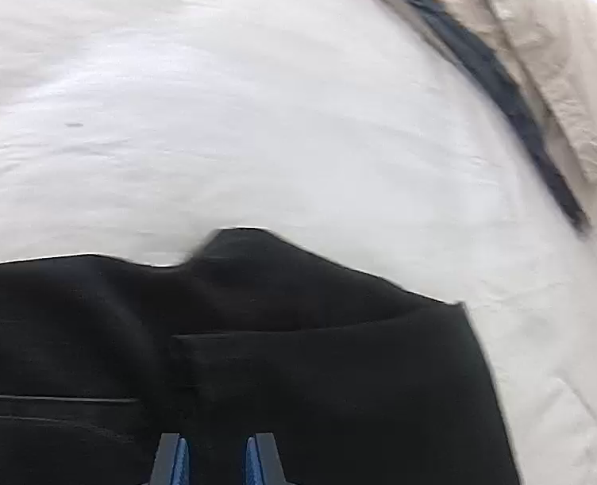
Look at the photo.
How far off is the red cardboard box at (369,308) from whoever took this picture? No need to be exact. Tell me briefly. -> I don't see any red cardboard box in this image.
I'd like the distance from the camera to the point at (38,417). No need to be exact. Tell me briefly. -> About 16 centimetres.
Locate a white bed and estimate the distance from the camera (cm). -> (40,75), 28 centimetres
